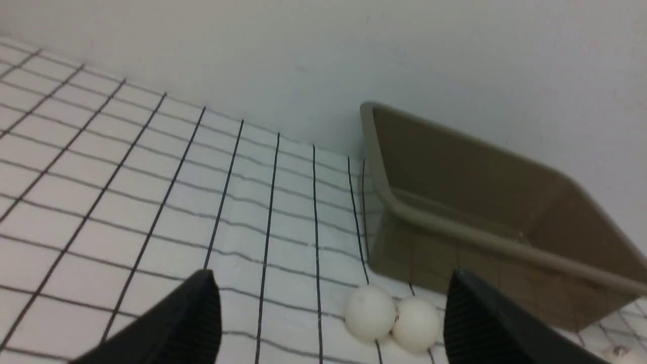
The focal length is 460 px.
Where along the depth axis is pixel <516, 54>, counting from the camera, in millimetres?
Approx. 551 mm.
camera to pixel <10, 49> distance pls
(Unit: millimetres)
Approx. 502 mm.
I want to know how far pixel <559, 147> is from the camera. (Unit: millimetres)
Approx. 617 mm.
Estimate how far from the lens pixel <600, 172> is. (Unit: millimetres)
Approx. 638 mm.
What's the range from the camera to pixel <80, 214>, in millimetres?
Approx. 350 mm.
